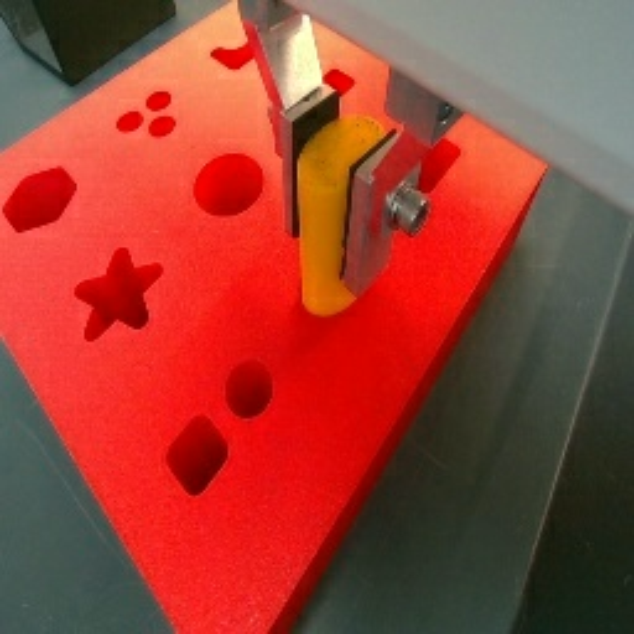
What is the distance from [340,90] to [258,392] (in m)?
0.16

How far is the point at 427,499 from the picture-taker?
0.576 ft

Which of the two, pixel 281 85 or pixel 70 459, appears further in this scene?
pixel 70 459

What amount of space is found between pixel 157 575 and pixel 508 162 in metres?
0.21

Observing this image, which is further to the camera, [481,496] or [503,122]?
[481,496]

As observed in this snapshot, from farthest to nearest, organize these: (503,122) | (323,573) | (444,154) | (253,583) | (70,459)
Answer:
(444,154) → (70,459) → (323,573) → (253,583) → (503,122)

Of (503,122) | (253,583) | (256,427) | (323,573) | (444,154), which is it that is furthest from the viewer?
(444,154)

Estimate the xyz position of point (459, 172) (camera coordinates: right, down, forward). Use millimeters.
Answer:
(76, -56, 196)

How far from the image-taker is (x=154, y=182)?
19.6 centimetres

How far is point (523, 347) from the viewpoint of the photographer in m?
0.21

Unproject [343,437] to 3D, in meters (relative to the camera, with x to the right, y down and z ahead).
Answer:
(0.012, 0.031, 0.137)

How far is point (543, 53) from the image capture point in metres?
0.06

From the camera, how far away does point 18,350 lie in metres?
0.15

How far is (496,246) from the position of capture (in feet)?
0.57

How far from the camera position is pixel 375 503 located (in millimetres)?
175

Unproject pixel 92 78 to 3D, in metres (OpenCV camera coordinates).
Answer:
(-0.186, -0.156, 0.330)

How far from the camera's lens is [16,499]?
0.585ft

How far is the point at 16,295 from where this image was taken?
166 mm

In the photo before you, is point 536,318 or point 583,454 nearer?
point 583,454

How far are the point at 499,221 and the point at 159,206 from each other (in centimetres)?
16.2

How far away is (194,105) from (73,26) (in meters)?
0.17

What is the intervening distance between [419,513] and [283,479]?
7.5 cm

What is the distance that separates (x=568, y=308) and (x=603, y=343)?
0.02m
